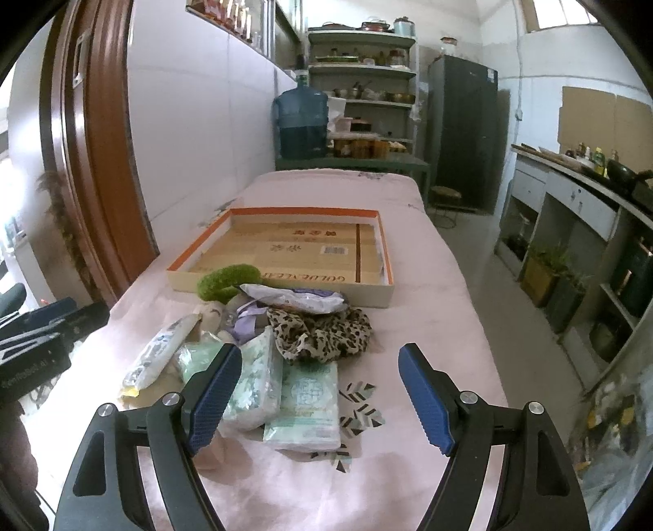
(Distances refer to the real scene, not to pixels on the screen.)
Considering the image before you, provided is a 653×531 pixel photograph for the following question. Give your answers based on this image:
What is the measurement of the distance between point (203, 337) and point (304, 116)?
4.087ft

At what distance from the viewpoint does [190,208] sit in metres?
0.511

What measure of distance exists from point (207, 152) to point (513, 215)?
5.435 ft

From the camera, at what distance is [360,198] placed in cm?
61.9

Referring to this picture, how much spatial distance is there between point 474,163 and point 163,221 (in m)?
2.401

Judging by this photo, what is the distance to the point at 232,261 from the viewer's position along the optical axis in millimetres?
366

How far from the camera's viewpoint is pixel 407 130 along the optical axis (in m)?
2.041

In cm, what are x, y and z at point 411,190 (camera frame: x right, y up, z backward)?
(26.5, 26.3, -68.5)

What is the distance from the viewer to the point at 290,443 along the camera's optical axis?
0.486ft

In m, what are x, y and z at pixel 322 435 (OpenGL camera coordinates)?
(0.001, -0.108, -0.151)

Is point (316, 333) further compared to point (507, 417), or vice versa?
point (316, 333)

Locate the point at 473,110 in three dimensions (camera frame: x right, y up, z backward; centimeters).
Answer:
(131.4, 146.3, -153.0)

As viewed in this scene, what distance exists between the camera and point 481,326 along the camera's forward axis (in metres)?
0.259

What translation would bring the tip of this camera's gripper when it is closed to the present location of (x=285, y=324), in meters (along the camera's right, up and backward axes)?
(-0.031, 0.000, -0.075)

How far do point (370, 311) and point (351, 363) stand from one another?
0.255ft

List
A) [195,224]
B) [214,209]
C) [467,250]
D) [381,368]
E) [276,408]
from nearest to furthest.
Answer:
[276,408], [381,368], [195,224], [214,209], [467,250]

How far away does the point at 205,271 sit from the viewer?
1.148 feet

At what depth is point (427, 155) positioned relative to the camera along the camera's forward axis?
6.708 feet

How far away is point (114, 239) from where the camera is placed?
0.300m

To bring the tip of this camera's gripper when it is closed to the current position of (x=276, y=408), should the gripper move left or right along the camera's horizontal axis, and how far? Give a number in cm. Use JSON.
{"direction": "left", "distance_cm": 3.3}

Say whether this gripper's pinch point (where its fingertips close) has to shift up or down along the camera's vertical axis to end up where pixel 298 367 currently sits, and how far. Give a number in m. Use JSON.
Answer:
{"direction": "down", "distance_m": 0.036}

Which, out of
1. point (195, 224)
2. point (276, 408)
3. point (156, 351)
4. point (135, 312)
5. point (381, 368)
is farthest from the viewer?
point (195, 224)

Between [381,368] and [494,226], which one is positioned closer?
[381,368]

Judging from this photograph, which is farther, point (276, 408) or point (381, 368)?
point (381, 368)

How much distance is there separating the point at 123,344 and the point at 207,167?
0.498m

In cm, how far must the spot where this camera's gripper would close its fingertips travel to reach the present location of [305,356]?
8.2

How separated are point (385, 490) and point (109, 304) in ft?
1.843
